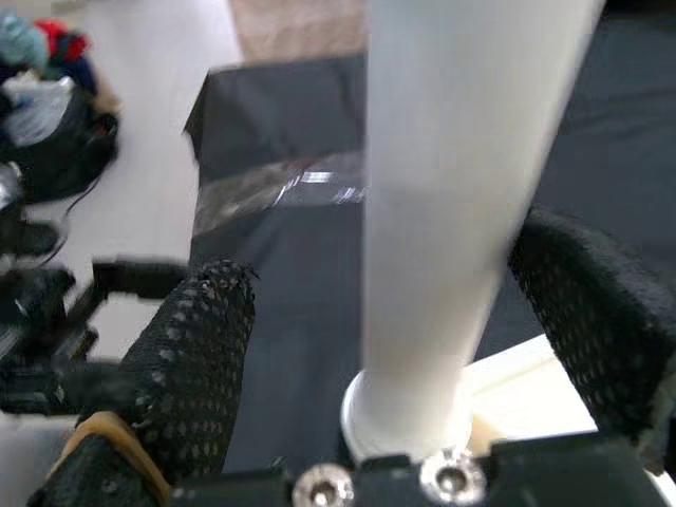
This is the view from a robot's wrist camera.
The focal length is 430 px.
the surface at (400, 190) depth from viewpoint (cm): 7.9
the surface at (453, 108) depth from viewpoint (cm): 6.5
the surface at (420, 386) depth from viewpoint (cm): 11.8
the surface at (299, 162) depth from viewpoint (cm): 39.6
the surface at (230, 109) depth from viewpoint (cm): 45.3
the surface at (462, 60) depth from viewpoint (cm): 6.1
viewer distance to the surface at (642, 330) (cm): 6.0
